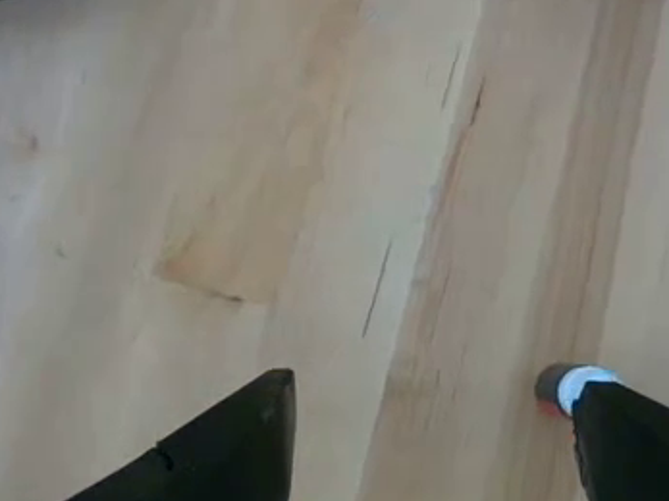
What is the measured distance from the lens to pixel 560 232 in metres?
0.23

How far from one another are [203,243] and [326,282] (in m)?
0.05

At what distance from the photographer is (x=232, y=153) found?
0.23m

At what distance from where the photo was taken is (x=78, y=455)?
0.21 meters

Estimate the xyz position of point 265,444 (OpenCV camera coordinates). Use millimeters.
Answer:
(-9, 25, 81)

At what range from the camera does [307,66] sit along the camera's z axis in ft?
0.78

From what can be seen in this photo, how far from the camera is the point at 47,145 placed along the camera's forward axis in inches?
9.12

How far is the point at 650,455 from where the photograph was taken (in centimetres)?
7.7

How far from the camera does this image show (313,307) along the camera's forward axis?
22.3 centimetres

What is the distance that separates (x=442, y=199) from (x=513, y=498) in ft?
0.36

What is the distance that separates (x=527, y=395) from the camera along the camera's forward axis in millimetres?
218

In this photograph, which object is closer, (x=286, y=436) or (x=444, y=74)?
(x=286, y=436)

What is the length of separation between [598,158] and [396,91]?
0.266 feet

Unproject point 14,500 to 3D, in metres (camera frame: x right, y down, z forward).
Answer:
(-0.107, 0.084, 0.212)

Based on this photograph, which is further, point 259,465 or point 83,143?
point 83,143

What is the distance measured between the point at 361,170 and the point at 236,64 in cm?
6.0

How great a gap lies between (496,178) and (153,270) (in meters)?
0.13

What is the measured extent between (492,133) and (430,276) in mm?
59

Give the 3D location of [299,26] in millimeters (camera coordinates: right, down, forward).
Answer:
(-12, -83, 240)

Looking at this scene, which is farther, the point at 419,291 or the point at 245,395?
the point at 419,291

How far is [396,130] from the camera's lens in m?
0.23
